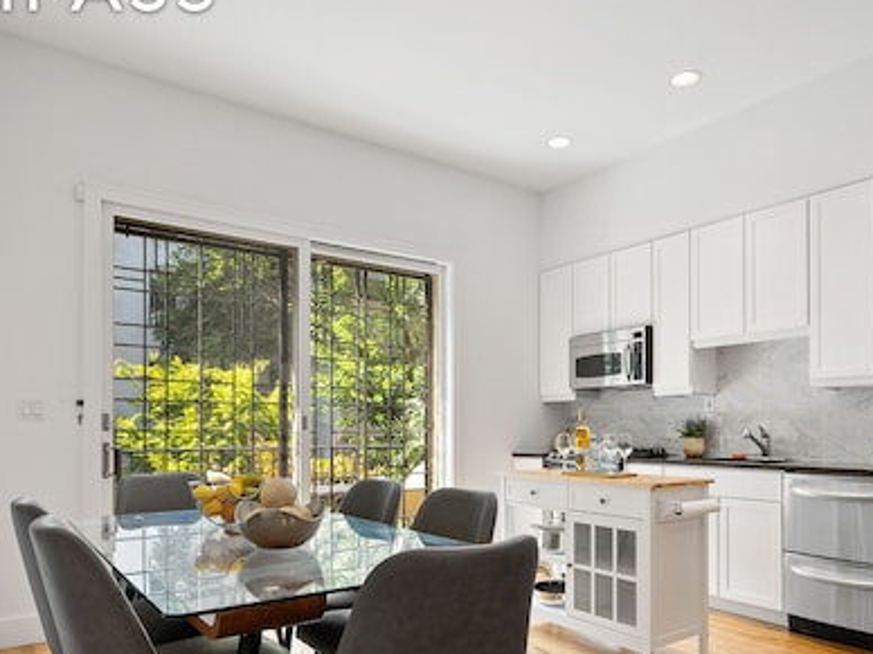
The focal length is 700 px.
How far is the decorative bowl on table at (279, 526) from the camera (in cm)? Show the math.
Opposite edges: (236, 524), (318, 528)
True size ≈ 23.2 cm
Apparent size = √((318 − 236)² + (528 − 524)²) = 82 px
Depth = focal length × true size / apparent size = 700 × 23.2 / 82 = 198.0 cm
